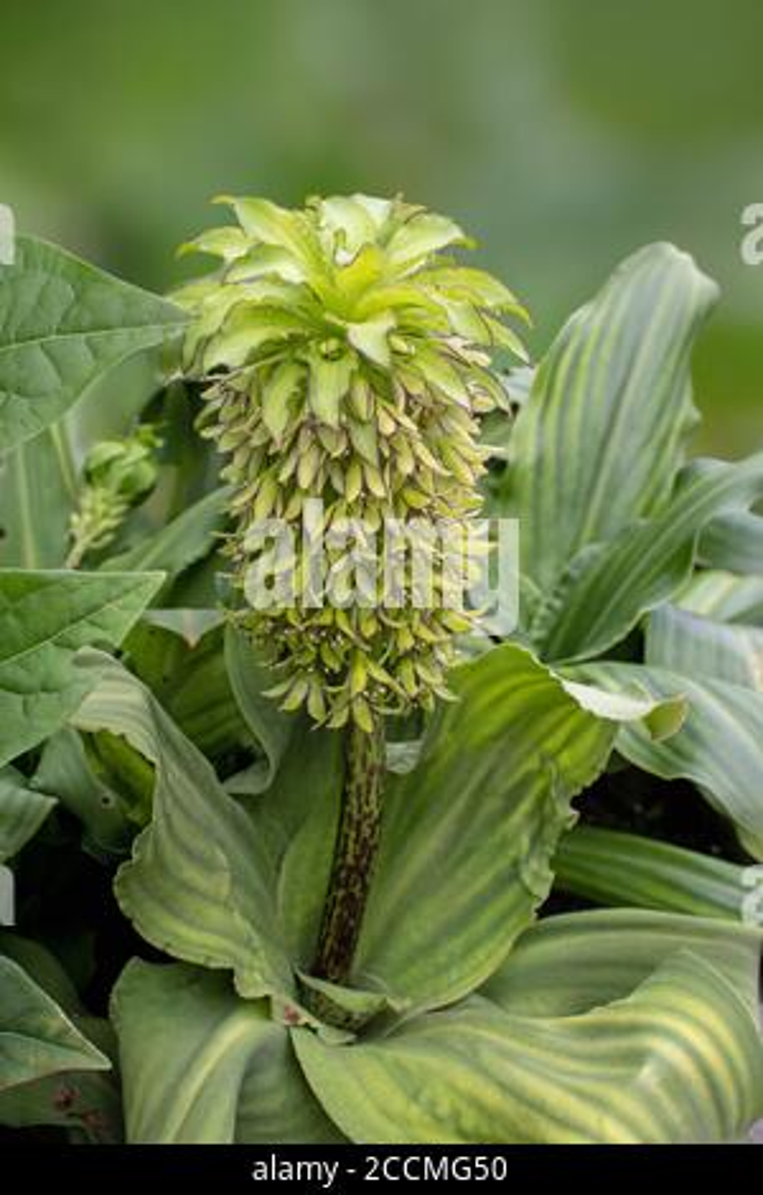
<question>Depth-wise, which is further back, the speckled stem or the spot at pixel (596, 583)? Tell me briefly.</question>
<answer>It's the spot at pixel (596, 583).</answer>
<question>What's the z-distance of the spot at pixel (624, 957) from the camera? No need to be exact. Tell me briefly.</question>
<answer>The depth is 896 millimeters.</answer>
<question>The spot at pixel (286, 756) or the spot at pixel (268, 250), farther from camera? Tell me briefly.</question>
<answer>the spot at pixel (286, 756)</answer>
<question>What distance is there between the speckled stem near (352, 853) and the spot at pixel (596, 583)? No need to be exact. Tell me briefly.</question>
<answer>It comes to 227 millimeters.</answer>
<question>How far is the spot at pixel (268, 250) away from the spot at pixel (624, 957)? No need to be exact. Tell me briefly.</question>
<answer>About 294 millimeters, straight-line.</answer>
